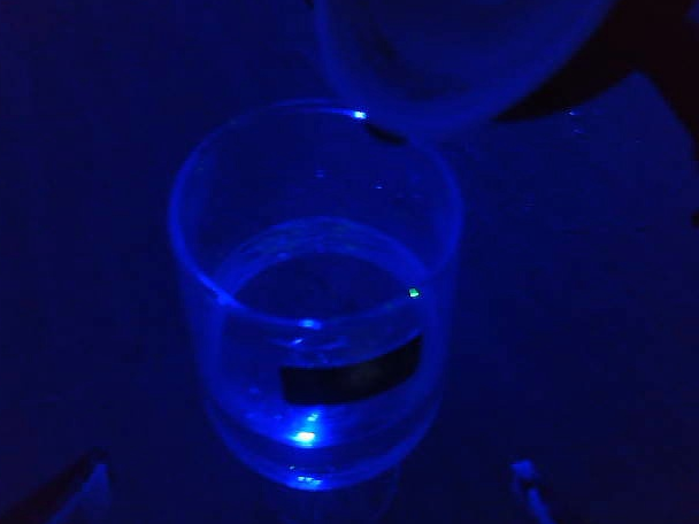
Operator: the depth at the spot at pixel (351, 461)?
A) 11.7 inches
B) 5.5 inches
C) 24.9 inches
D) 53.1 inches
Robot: B
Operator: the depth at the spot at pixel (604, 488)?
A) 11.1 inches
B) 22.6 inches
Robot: A
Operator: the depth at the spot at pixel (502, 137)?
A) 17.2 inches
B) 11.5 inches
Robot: A
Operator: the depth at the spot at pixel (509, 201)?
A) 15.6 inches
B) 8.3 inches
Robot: A
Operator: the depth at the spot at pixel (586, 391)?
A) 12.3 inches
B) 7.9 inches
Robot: A
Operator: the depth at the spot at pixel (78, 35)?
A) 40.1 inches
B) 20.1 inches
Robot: B
